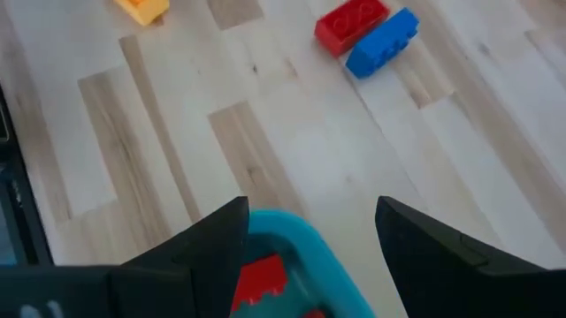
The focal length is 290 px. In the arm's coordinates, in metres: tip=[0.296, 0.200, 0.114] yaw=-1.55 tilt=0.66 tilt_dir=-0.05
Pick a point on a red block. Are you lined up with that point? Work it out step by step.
Red block: at (261, 278)
Spot straight below the gripper: (302, 219)
Error right in the picture ≈ -0.022 m
Error up in the picture ≈ -0.034 m
Picture right, in the arm's axes = (cos(yaw), sin(yaw)) = (cos(-1.55), sin(-1.55)) = (0.021, -1.000)
Picture up, in the arm's axes = (-sin(yaw), cos(yaw)) = (1.000, 0.021)
Move = error right × picture right + error up × picture up = -0.022 × (0.021, -1.000) + (-0.034) × (1.000, 0.021) = (-0.034, 0.021) m
Target = tip + move = (0.296, 0.200) + (-0.034, 0.021) = (0.262, 0.221) m
Length of the move = √((-0.034)² + 0.021²) = 0.040 m
Lined up (within 0.02 m)? 0.040 ≥ 0.02, so no
